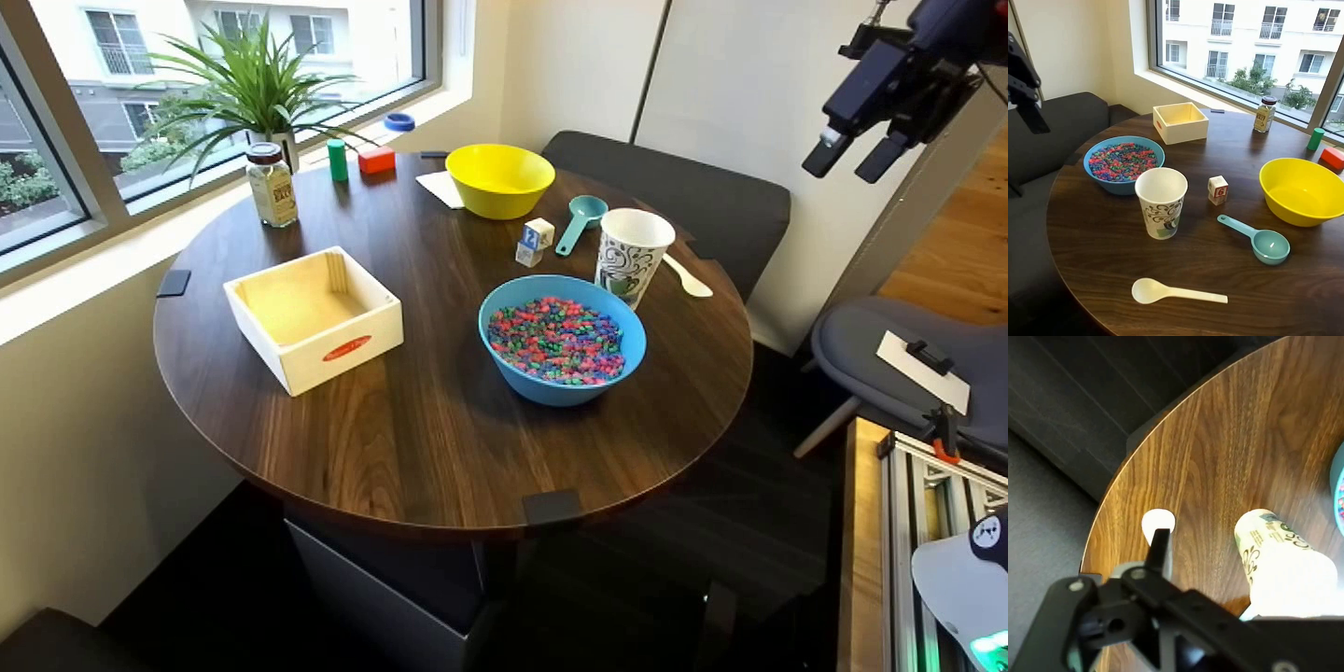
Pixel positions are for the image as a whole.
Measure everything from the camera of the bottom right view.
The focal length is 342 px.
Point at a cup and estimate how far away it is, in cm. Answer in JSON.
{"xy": [1265, 546], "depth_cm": 34.5}
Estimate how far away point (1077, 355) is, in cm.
121.4
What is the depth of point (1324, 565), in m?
0.328
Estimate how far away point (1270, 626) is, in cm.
9.4
